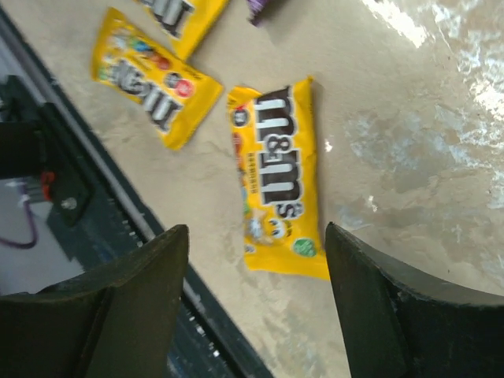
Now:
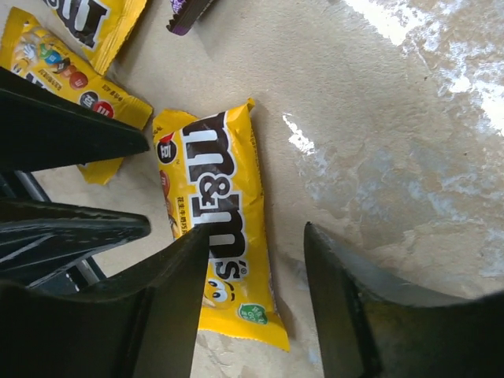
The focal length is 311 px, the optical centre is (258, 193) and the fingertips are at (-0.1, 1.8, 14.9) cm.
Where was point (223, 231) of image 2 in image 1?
[283, 179]
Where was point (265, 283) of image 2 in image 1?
[315, 222]
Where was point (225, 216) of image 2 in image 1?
[286, 167]
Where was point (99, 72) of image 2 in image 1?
[180, 57]
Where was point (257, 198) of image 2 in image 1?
[312, 154]
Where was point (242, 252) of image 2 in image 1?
[299, 196]
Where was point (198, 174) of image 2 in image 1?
[265, 135]
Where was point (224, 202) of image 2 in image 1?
[286, 156]
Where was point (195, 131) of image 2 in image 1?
[266, 100]
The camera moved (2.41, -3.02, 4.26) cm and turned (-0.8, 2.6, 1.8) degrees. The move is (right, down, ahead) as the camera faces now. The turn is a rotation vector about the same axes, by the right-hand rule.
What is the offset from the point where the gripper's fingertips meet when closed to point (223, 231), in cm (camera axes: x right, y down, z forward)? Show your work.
In image 1: (283, 179)
Lens distortion: small
Corrected for the turn = (283, 179) rotated by (0.8, -2.6, -1.8) degrees = (268, 174)
Parallax in y = 174 − 231 = -57 px
Pixels from centre = 174 − 193 = -19 px
Depth = (focal length × move down − pixels from centre × move ahead) ÷ parallax = (311 × (-3.02) − (-19) × 4.26) ÷ (-57) = (-939.22 − (-80.94)) ÷ (-57) = -858.28 ÷ (-57) = 15.1 cm
Right of the camera = (x − centre x) × depth ÷ focal length = (223 − 258) × 15.1 ÷ 311 = -1.7 cm
Down from the camera = (y − centre y) × depth ÷ focal length = (231 − 193) × 15.1 ÷ 311 = 1.8 cm
Offset = (right, down, depth) − fingertips = (-1.7, 1.8, 15.1) − (-0.1, 1.8, 14.9) = (-1.6, 0.0, 0.2) cm
Between the fingers? yes
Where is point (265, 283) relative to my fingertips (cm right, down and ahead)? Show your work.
In image 1: (315, 222)
Lens distortion: small
Corrected for the turn = (315, 222) rotated by (0.8, -2.6, -1.8) degrees = (301, 216)
Parallax in y = 216 − 283 = -67 px
Pixels from centre = 216 − 193 = 23 px
Depth = (focal length × move down − pixels from centre × move ahead) ÷ parallax = (311 × (-3.02) − 23 × 4.26) ÷ (-67) = (-939.22 − 97.98) ÷ (-67) = -1037.2 ÷ (-67) = 15.5 cm
Right of the camera = (x − centre x) × depth ÷ focal length = (265 − 258) × 15.5 ÷ 311 = 0.3 cm
Down from the camera = (y − centre y) × depth ÷ focal length = (283 − 193) × 15.5 ÷ 311 = 4.5 cm
Offset = (right, down, depth) − fingertips = (0.3, 4.5, 15.5) − (-0.1, 1.8, 14.9) = (0.4, 2.7, 0.6) cm
Between the fingers? no
